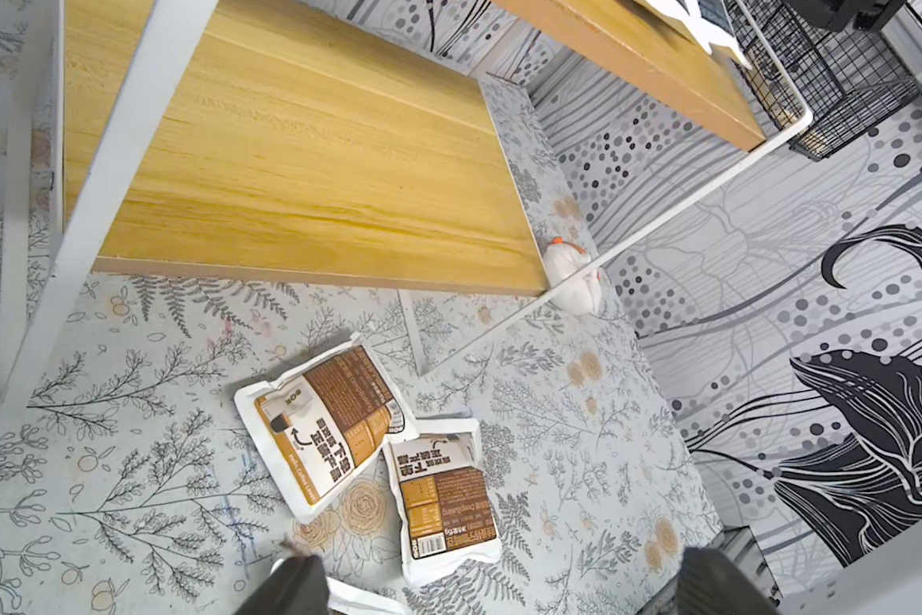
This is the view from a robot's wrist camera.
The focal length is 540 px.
Is the robot's tool lined up with the white shelf leg at pixel (149, 74), allowing 5.1 centimeters of error? (Y/N) -> N
